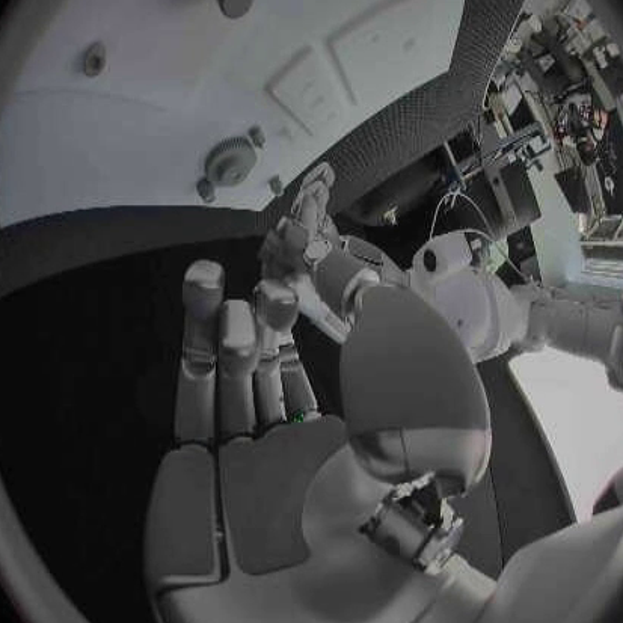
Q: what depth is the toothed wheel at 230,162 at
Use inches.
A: Looks like 7.3 inches.
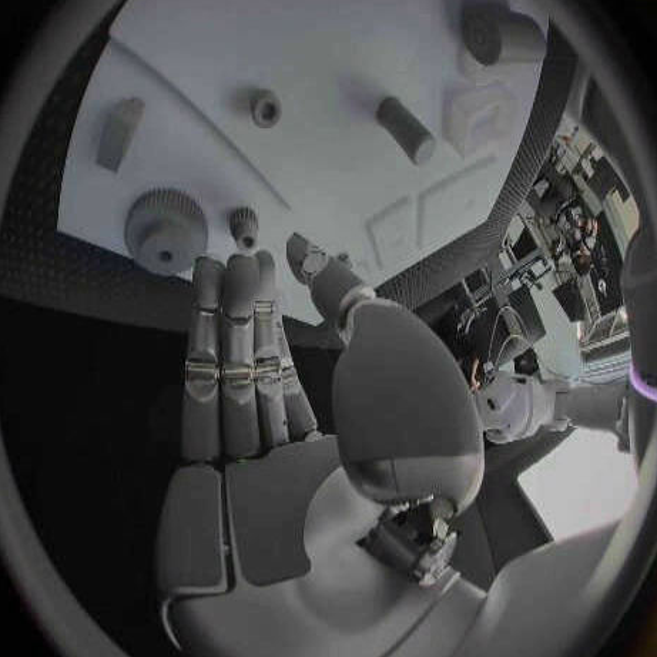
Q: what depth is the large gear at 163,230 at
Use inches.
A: Looks like 3.2 inches.
